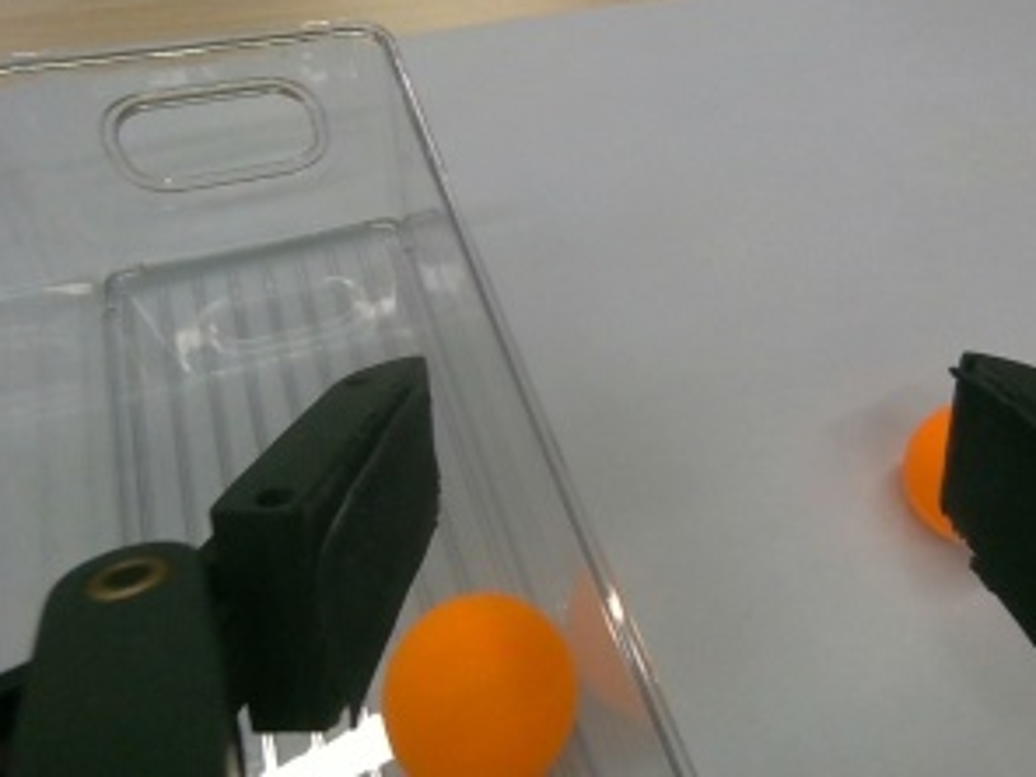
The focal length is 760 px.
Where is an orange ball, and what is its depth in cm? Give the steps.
Pixel: (477, 677)
Edge pixels: (386, 686), (575, 686)
Size in pixels = 575 - 386 = 189 px
True size: about 3.8 cm
Depth = focal length * true size / size in pixels = 760 * 3.8 / 189 = 15.3 cm
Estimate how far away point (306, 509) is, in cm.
6.5
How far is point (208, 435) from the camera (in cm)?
21.0
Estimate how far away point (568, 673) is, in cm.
15.7
